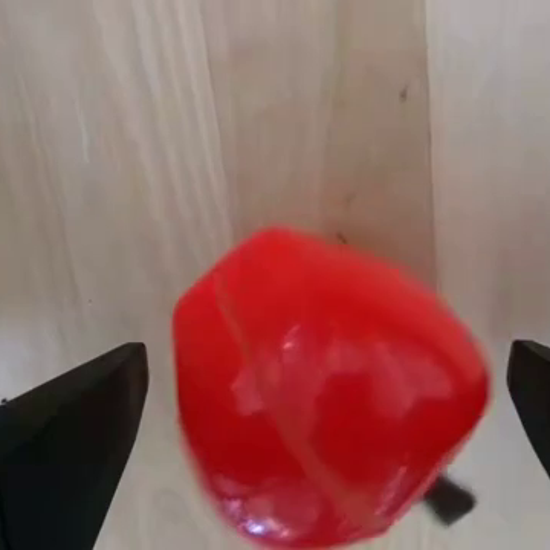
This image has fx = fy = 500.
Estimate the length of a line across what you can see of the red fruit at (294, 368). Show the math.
Real size ≈ 5.4 cm
Edge pixels: (208, 274), (416, 500)
Apparent size = √((416 − 208)² + (500 − 274)²) = 307 px
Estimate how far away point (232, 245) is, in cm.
12.2
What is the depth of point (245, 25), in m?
0.106
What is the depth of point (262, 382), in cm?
8.0
